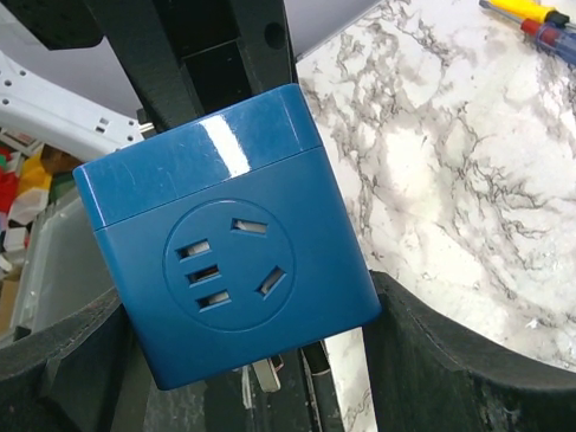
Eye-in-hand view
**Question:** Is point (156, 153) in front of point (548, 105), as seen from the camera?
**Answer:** yes

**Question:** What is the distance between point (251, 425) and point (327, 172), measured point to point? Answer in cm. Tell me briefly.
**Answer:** ~40.7 cm

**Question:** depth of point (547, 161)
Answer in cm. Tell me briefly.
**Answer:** 40.4 cm or so.

